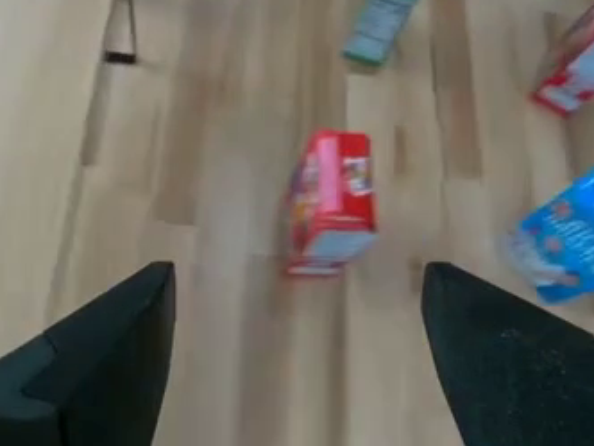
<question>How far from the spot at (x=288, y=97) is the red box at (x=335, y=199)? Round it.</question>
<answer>8 inches</answer>
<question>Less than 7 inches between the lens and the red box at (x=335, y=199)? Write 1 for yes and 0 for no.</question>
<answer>0</answer>
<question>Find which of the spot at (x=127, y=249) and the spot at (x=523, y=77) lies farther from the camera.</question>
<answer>The spot at (x=523, y=77)</answer>
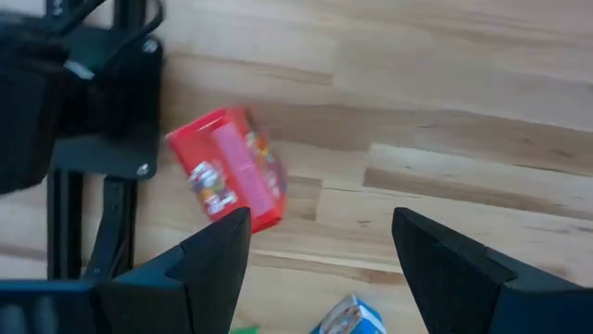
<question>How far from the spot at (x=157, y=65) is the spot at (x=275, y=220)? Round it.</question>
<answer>7 inches</answer>
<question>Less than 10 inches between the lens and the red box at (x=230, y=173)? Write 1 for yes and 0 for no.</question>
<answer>1</answer>
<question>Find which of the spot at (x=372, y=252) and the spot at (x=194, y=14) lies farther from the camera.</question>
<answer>The spot at (x=372, y=252)</answer>
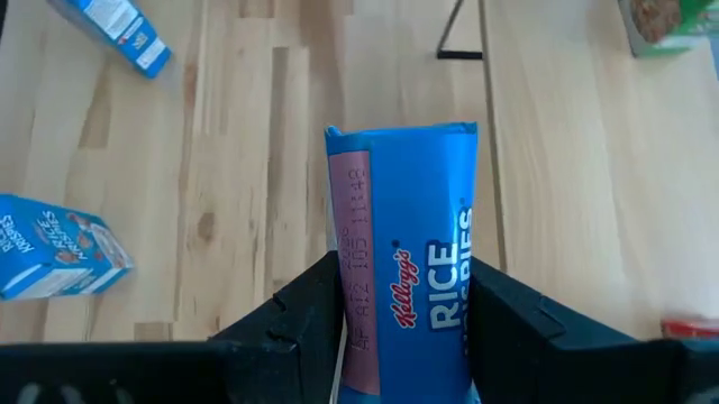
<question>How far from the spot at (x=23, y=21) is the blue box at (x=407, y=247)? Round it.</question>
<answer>23 inches</answer>
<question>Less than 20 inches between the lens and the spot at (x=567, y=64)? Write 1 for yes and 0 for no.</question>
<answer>1</answer>
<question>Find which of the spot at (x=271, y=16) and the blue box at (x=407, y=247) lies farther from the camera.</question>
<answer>The spot at (x=271, y=16)</answer>
